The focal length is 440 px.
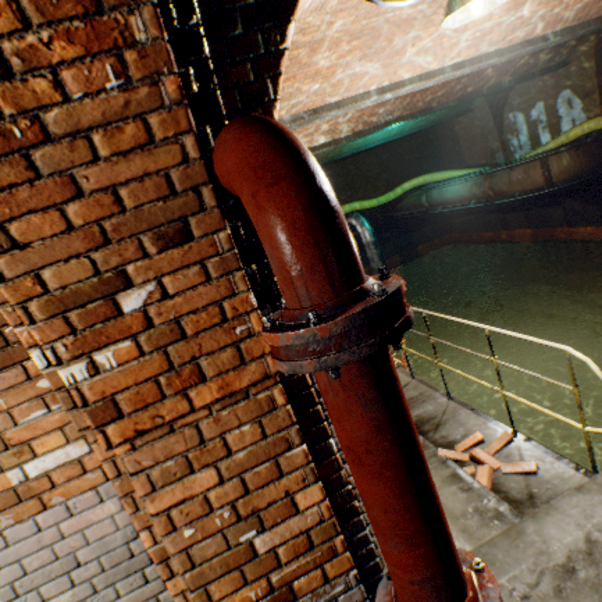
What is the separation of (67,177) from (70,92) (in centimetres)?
23

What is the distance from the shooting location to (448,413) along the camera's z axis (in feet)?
18.3

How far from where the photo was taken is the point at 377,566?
2.32 metres

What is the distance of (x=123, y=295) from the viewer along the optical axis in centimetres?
149

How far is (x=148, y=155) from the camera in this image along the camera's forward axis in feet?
4.26

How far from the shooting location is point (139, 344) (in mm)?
1562

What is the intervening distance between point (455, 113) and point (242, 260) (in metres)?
19.7

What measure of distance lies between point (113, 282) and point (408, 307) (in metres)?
0.94

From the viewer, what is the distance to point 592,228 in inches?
561

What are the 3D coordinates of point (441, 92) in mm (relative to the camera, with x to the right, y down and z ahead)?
(3883, -5735, 12297)

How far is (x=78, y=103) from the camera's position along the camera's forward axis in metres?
1.15

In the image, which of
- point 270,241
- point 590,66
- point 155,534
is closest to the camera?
point 270,241

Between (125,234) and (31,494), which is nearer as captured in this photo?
(125,234)

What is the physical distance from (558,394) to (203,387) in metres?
15.4

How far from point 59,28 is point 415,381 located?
6430 millimetres

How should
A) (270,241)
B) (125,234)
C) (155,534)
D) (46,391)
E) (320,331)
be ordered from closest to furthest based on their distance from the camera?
1. (320,331)
2. (270,241)
3. (125,234)
4. (155,534)
5. (46,391)

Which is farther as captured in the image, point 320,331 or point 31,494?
point 31,494

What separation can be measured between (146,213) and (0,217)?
375 mm

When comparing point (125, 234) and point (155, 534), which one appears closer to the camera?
point (125, 234)

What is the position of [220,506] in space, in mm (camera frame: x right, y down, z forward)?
(-322, 827, 1774)

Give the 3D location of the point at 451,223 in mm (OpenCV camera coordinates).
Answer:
(7328, -3763, 21539)

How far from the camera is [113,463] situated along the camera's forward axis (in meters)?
1.93

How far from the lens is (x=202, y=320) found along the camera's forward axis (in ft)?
5.27
